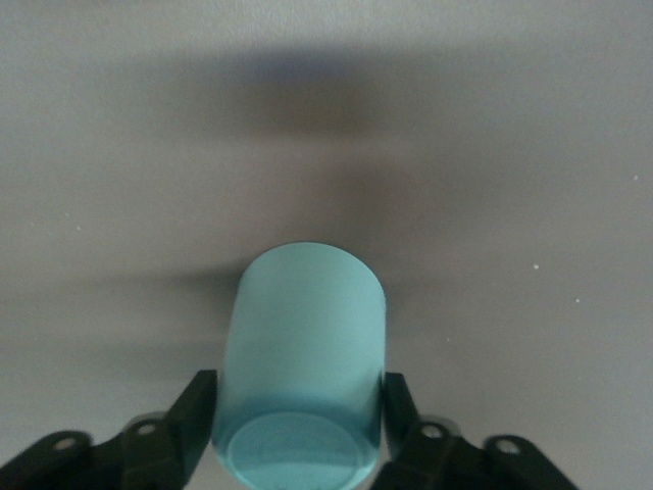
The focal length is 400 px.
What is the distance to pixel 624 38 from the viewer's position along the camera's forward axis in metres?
0.145

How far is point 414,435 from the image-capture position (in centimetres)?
11.0

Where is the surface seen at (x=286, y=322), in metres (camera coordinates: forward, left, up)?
(0.145, 0.016, -0.028)

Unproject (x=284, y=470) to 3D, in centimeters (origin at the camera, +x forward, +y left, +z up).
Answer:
(13.1, 1.5, -7.5)

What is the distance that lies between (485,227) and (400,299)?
53 mm

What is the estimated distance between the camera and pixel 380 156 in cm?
16.6

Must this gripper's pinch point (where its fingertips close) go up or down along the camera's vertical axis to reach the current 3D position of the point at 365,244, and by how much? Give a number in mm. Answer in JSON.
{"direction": "up", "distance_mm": 61}

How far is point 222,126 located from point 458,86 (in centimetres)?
9.5

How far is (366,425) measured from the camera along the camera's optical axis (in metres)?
0.128

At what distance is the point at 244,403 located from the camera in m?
0.125

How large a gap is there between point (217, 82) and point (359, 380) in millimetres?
124

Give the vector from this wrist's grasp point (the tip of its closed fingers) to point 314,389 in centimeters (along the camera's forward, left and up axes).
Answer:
(-3.8, -0.6, 1.4)

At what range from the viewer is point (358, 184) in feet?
0.564

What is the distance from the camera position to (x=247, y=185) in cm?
17.3

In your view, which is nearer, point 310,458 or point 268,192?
point 310,458

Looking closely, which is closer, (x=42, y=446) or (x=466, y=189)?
(x=42, y=446)

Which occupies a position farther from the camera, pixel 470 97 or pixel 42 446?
pixel 470 97

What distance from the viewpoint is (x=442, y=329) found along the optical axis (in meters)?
0.206

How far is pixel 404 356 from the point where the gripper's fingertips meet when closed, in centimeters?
7.3

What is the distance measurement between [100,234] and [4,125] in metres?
0.057

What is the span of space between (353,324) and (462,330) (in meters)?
0.083

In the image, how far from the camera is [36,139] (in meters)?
0.165

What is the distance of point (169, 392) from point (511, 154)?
0.221 m

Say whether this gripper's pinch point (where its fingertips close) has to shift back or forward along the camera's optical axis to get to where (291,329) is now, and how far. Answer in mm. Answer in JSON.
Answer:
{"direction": "back", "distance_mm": 22}

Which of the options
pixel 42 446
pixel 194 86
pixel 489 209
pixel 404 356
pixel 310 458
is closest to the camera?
pixel 42 446

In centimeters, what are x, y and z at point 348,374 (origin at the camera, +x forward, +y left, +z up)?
(13.4, -0.7, -4.3)

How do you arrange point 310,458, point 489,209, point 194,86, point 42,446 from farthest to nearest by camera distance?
point 489,209
point 194,86
point 310,458
point 42,446
